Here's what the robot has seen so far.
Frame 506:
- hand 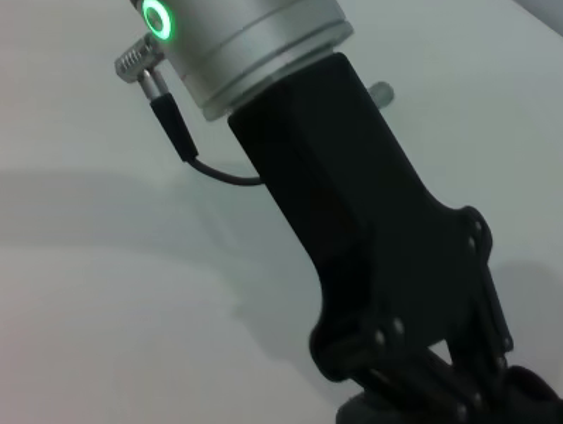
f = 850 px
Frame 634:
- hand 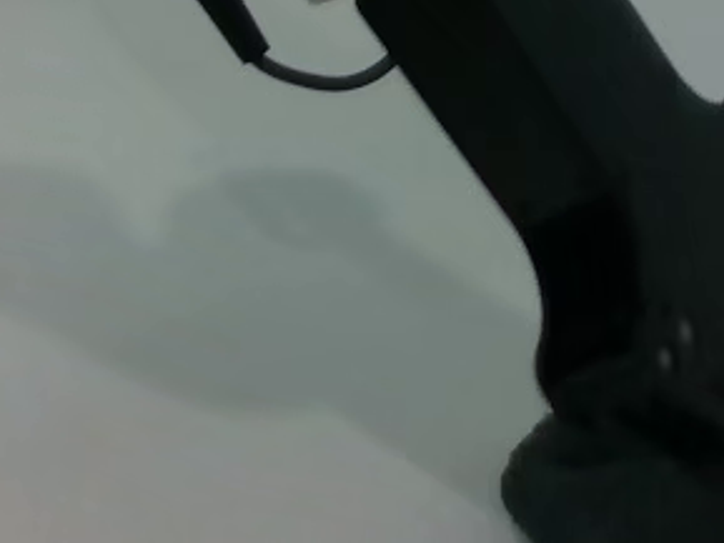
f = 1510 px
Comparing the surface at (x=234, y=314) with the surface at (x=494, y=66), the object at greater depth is the surface at (x=234, y=314).
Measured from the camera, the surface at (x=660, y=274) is 11.7 in away.
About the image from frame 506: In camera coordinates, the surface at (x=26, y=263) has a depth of 16.9 in.
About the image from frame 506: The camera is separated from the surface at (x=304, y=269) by 16.9 in.
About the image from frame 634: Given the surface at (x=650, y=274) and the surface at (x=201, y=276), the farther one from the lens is the surface at (x=201, y=276).
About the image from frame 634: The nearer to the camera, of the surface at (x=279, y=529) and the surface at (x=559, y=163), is the surface at (x=559, y=163).
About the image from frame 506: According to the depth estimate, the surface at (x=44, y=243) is 17.3 in from the camera.
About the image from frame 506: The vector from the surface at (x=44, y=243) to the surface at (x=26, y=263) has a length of 0.6 in.
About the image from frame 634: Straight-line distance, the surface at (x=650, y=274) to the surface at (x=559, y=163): 1.1 in.
